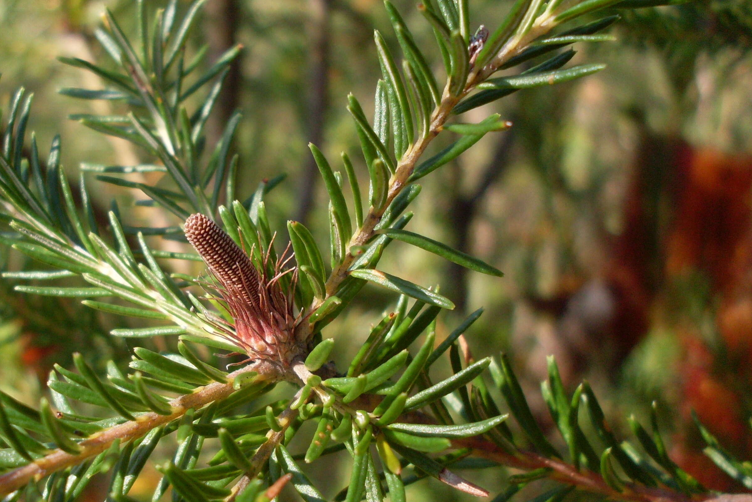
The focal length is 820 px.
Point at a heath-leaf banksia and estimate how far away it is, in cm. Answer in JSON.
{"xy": [249, 294], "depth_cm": 12.4}
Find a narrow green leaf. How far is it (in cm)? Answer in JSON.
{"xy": [401, 286], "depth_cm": 11.6}
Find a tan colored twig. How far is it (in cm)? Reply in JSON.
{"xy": [17, 474], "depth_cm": 11.0}
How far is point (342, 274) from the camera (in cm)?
12.5
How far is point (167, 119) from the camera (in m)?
0.16
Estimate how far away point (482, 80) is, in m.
0.12
